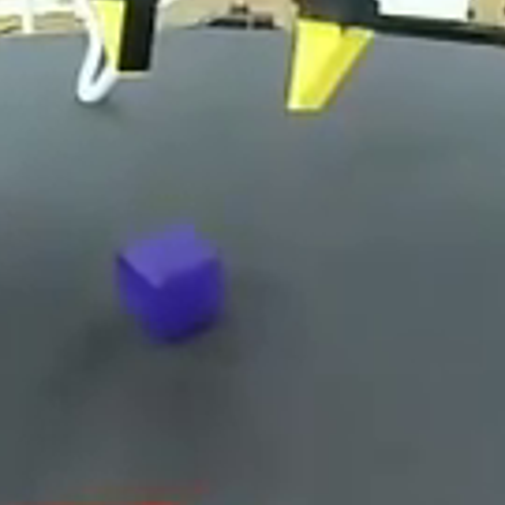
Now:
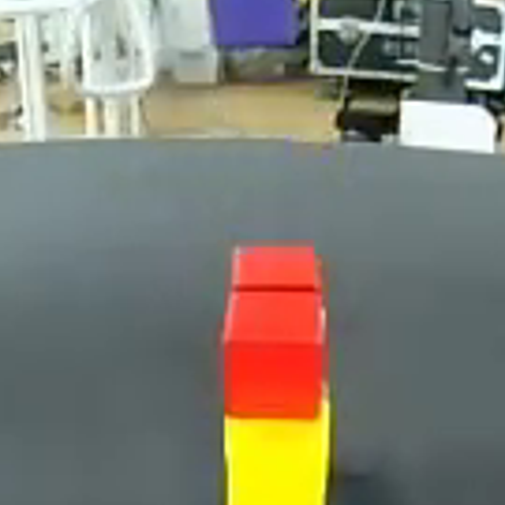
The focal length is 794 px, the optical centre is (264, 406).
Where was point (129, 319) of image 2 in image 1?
out of view
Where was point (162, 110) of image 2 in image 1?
out of view
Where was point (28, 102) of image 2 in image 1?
out of view
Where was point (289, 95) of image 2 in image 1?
out of view
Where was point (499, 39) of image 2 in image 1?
out of view
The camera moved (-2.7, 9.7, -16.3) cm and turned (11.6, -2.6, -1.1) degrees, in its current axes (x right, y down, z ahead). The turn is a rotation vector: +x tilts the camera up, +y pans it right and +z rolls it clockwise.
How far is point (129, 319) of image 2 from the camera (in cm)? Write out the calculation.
Same point in image 1: out of view, so can't triangulate
Depth by eye ≈ 47.4 cm
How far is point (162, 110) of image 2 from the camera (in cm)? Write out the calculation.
Same point in image 1: out of view, so can't triangulate
Depth by eye ≈ 356.4 cm
